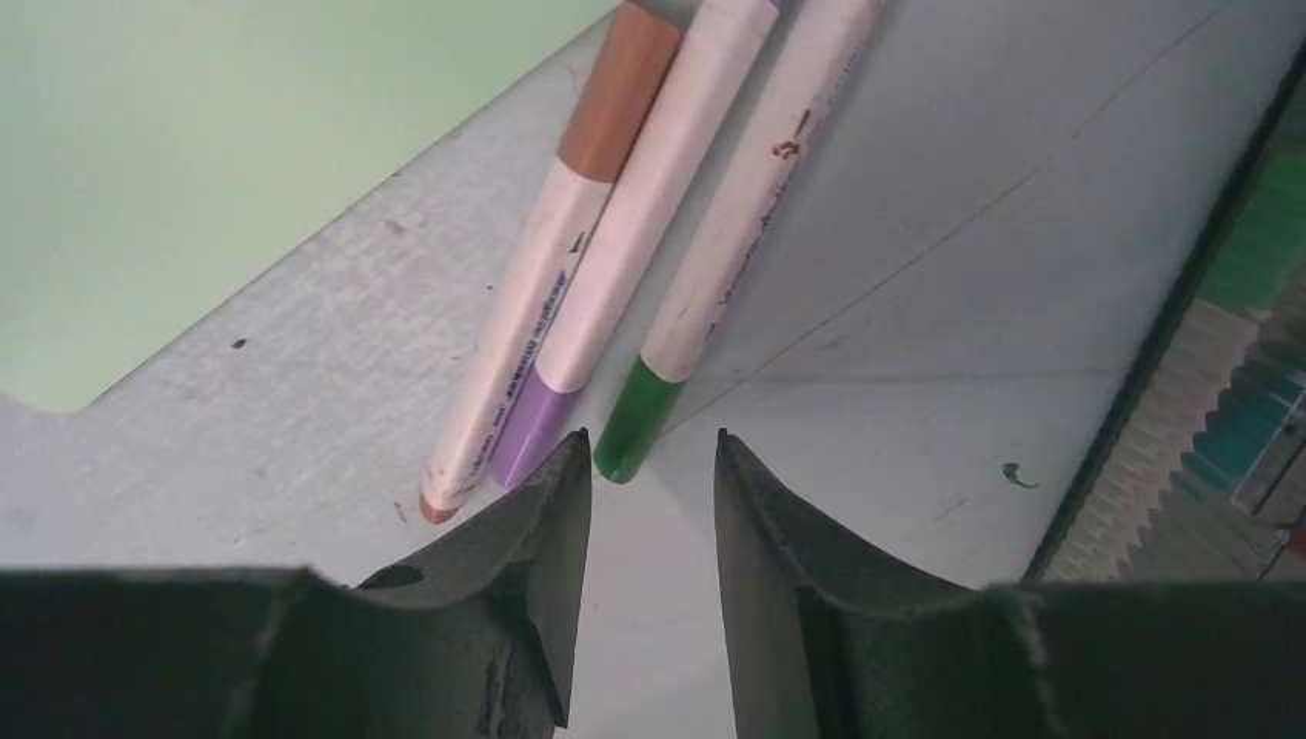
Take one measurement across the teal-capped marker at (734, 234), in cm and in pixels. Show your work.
Actual size ~ 1.2 cm
Edges: (703, 218), (756, 246)
Size in pixels = sqrt((756 - 703)**2 + (246 - 218)**2) = 60 px
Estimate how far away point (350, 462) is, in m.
0.166
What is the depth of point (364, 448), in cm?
16.4
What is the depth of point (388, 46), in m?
0.123
